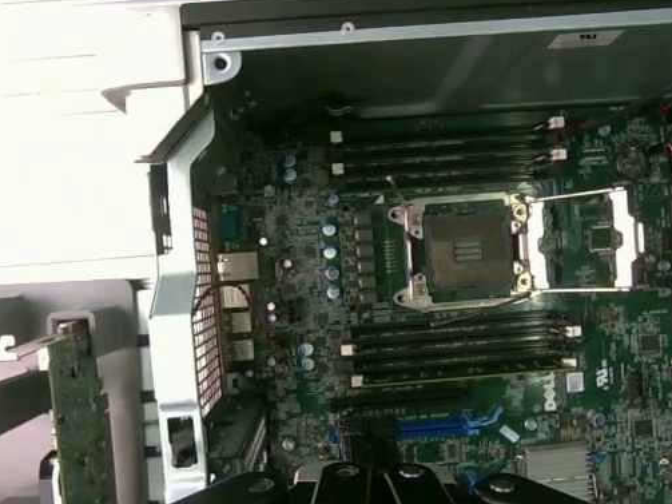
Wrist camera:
The distance from the camera to the motherboard at pixel (448, 349) is 348 mm.
The camera is separated from pixel (245, 153) by 353 mm.
The distance between the lens and the open processor socket at pixel (468, 250) is 351 mm.
Pixel (405, 162) is at a depth of 351 mm.
From where the picture was taken, pixel (178, 231) is about 217 mm away.
Checking pixel (183, 260) against the gpu at pixel (82, 429), the farther from the camera turns out to be the gpu at pixel (82, 429).
